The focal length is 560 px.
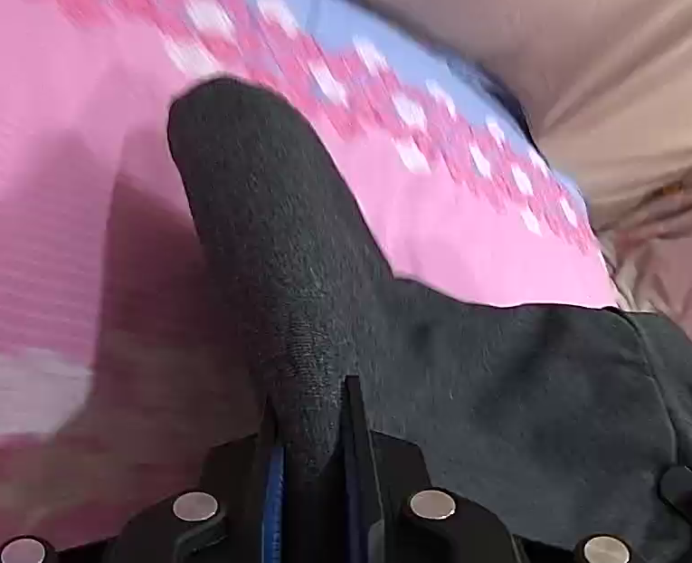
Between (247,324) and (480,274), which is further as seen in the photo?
(480,274)

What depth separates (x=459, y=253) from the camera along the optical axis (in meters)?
0.41

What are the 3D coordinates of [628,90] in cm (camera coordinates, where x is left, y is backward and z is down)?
(-33.3, -56.7, -21.9)

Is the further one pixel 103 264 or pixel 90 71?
pixel 90 71

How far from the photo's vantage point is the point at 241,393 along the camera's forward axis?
0.22 m

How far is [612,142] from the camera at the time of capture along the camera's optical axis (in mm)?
653

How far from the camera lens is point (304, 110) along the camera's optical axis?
35.8 cm

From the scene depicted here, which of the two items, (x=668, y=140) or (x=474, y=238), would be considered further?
(x=668, y=140)

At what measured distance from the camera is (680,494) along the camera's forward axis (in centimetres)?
22.5

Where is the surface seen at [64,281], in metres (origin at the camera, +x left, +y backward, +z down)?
(0.102, -0.184, 0.001)

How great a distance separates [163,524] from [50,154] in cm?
18.6

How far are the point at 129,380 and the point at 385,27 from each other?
0.46 m

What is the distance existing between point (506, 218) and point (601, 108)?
0.23m

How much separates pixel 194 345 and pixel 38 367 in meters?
0.07

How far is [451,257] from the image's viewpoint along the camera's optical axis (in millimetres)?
398

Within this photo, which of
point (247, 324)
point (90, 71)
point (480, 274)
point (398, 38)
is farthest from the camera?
point (398, 38)

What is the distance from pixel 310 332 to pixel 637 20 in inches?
22.37

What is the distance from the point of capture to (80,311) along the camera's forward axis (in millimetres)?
184

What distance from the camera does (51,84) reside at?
0.22 meters

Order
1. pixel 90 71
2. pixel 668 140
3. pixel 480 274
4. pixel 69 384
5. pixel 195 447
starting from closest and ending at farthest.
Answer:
pixel 69 384 → pixel 195 447 → pixel 90 71 → pixel 480 274 → pixel 668 140

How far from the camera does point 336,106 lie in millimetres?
392

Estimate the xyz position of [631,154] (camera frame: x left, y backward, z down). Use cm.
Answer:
(-39.0, -67.6, -16.8)

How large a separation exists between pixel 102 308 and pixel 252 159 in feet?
0.29
